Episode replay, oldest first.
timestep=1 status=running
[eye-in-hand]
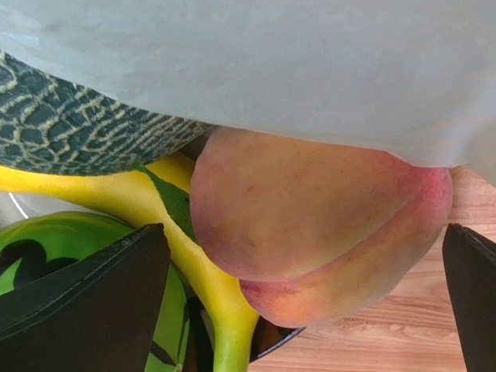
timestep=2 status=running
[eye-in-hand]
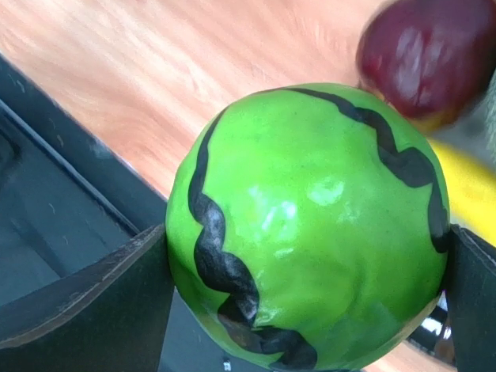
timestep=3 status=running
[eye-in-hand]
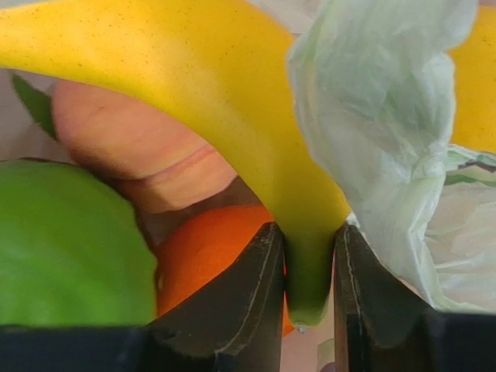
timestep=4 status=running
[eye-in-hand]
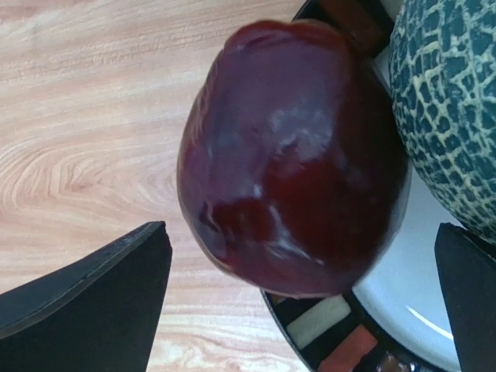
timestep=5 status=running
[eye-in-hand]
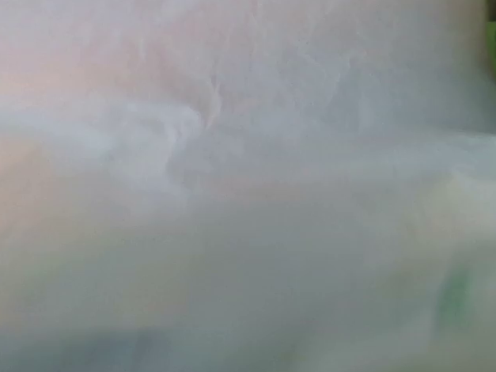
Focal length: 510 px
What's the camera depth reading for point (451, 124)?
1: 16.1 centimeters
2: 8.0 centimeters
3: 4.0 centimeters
1: 16.1 centimeters
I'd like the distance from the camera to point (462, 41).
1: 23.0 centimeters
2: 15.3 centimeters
2: 15.3 centimeters
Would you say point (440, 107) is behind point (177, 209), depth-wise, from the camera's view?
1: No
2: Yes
1: No
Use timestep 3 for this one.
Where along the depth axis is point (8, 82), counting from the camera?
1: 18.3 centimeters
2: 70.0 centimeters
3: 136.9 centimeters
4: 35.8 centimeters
1: 18.3 centimeters
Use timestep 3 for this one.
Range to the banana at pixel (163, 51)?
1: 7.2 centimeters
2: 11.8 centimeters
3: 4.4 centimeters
2: 11.8 centimeters
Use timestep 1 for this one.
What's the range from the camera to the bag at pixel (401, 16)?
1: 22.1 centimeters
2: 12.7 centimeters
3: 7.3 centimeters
3: 7.3 centimeters
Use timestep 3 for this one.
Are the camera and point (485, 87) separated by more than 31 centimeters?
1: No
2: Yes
1: No
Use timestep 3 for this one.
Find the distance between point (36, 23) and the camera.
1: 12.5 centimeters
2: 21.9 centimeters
1: 12.5 centimeters
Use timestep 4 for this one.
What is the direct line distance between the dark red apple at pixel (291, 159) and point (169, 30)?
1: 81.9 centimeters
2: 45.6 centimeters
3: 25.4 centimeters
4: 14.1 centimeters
4: 14.1 centimeters
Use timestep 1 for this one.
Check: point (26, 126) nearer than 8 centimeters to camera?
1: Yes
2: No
2: No
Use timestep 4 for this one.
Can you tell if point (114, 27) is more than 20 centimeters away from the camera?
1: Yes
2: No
1: Yes
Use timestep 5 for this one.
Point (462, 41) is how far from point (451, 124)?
2.7 centimeters
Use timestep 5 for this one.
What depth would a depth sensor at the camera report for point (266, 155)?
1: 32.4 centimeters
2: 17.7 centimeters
2: 17.7 centimeters
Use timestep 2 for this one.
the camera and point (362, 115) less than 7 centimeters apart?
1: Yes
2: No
2: No
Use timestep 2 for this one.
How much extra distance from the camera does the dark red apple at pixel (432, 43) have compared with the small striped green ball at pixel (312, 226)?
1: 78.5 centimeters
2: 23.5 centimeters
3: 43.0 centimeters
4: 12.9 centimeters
4: 12.9 centimeters
